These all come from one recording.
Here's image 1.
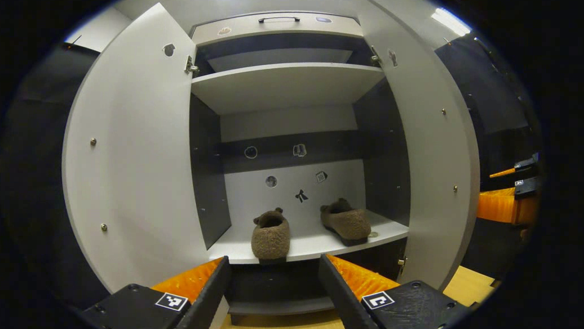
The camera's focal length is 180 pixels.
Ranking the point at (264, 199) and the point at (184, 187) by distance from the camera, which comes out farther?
Between the point at (264, 199) and the point at (184, 187), the one lying at greater depth is the point at (264, 199).
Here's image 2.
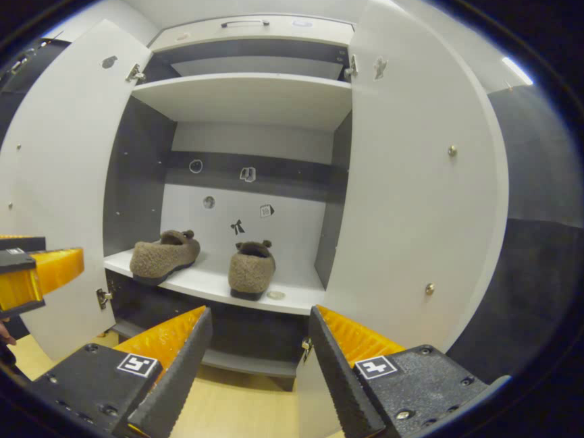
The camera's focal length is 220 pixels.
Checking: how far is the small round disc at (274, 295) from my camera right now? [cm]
The small round disc at (274, 295) is at a depth of 36.1 centimeters.
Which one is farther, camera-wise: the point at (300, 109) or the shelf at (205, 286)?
For the point at (300, 109) versus the shelf at (205, 286), the deeper object is the point at (300, 109).
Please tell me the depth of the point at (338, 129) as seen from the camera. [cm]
The point at (338, 129) lies at roughly 53.7 centimeters from the camera.
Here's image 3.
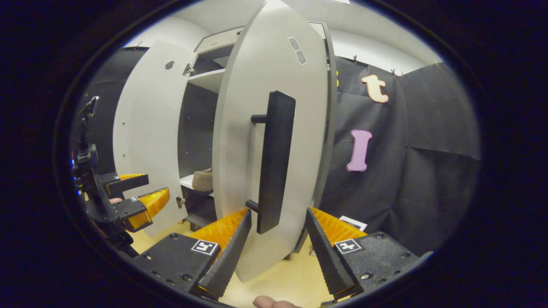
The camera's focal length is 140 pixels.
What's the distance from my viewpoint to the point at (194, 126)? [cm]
The depth of the point at (194, 126) is 50.5 centimeters.
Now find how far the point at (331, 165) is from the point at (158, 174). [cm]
Measured in 3D, the distance from the point at (158, 174) to the point at (331, 165) is 89.0 centimeters.
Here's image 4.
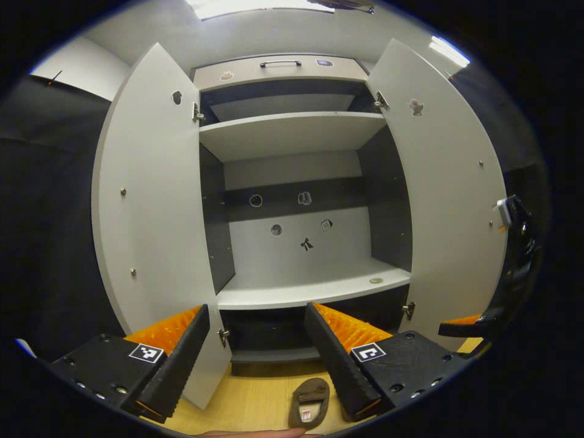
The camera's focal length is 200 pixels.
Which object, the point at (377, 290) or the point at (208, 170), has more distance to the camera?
Seen from the camera, of the point at (377, 290) and the point at (208, 170) the further one is the point at (208, 170).
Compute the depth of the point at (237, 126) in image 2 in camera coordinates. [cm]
From the lens, the point at (237, 126) in image 2 is about 59.6 centimeters away.
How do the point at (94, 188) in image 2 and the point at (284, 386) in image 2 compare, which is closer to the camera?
Checking the point at (94, 188) in image 2 against the point at (284, 386) in image 2, the one with less depth is the point at (94, 188) in image 2.
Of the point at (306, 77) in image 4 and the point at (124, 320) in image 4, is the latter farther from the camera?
No.
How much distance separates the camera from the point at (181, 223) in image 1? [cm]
Seen from the camera, the point at (181, 223) in image 1 lies at a depth of 28.7 centimeters.
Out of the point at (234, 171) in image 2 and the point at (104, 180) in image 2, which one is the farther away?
When the point at (234, 171) in image 2 and the point at (104, 180) in image 2 are compared by camera distance, the farther is the point at (234, 171) in image 2.
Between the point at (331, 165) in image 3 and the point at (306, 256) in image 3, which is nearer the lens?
Weighing the point at (306, 256) in image 3 against the point at (331, 165) in image 3 for camera distance, the nearer is the point at (306, 256) in image 3.
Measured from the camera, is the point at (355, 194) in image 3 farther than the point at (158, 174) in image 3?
Yes.
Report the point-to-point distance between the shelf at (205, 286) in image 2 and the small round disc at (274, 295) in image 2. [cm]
The real-world distance between the shelf at (205, 286) in image 2 and the small round disc at (274, 295) in image 2 is approximately 12.8 centimeters.
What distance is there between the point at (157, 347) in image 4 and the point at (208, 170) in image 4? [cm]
Between the point at (157, 347) in image 4 and the point at (208, 170) in image 4, the distance is 47.0 centimeters.
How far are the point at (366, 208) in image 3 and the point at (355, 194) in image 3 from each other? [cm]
The actual distance between the point at (366, 208) in image 3 and the point at (355, 194) in image 3 is close to 17.6 centimeters.
